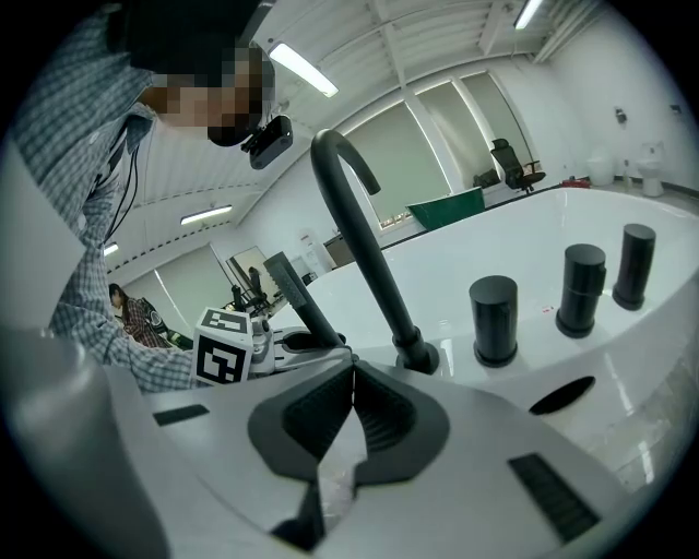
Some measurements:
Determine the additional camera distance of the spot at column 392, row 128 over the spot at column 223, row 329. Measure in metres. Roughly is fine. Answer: About 2.4 m.
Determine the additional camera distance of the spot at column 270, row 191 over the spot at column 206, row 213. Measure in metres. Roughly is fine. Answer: About 1.2 m.
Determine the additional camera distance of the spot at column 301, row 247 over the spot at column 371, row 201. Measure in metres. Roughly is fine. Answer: About 0.8 m.
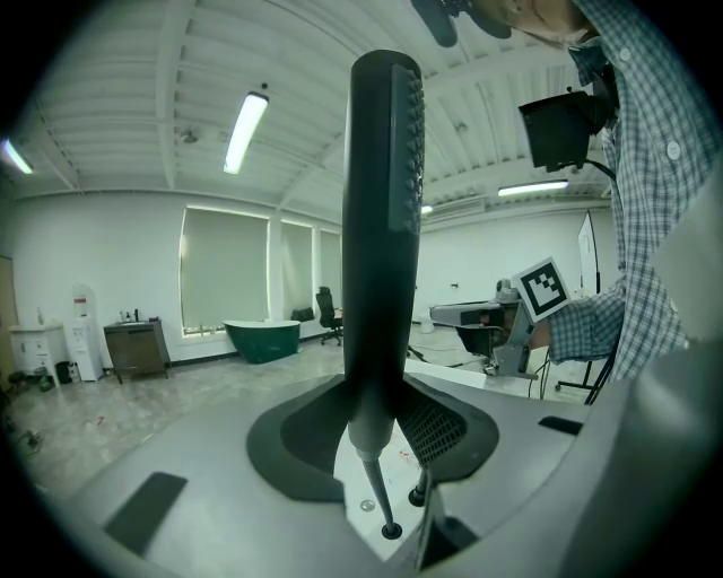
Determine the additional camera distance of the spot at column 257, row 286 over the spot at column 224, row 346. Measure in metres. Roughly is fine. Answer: About 0.7 m.
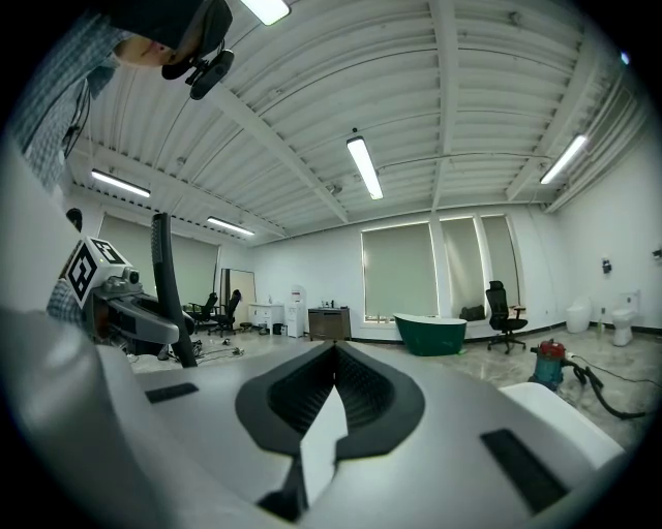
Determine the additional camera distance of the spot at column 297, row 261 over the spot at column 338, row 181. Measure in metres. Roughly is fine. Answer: About 2.1 m.
